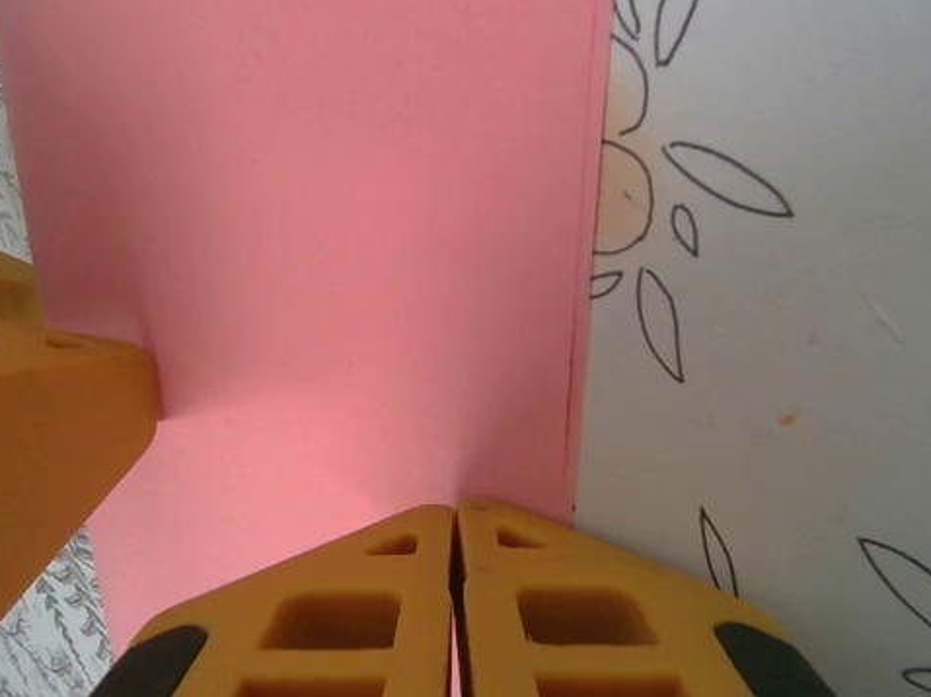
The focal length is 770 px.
| the pink paper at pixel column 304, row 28 camera range | 0.084 metres. |
| the pink paper sideways correction | 0.017 metres left. |
| wrist-cam vertical offset from the gripper axis to the pink paper | 0.058 metres up. |
